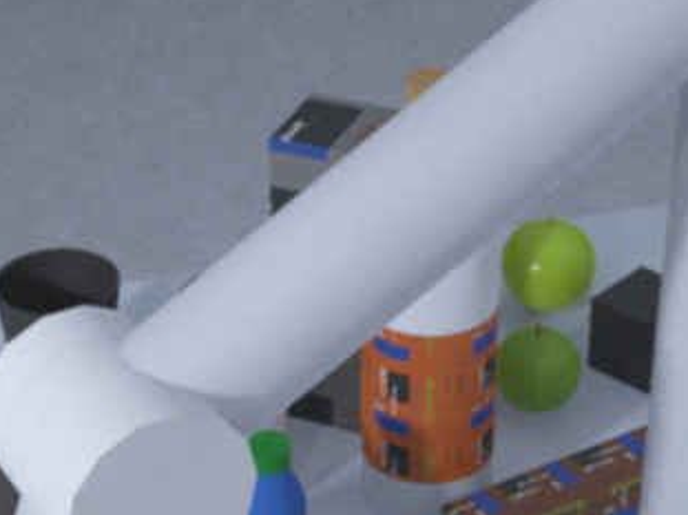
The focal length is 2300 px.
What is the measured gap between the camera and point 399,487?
1.499 metres

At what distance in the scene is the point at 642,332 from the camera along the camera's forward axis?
63.93 inches

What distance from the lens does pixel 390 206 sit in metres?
0.951

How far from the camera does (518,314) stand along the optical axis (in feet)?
5.699

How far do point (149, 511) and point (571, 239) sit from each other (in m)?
0.818

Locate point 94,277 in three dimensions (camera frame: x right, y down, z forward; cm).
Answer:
(-17.8, 1.4, 163.4)

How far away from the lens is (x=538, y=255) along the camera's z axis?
5.582 feet

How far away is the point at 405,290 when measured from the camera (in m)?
0.964

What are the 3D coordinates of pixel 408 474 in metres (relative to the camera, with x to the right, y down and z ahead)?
(0.041, 0.140, 1.491)

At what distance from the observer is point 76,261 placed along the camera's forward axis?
1636mm

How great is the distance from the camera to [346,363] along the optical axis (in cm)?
158.1

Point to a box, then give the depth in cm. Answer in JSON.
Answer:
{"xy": [547, 509], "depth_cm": 147.4}
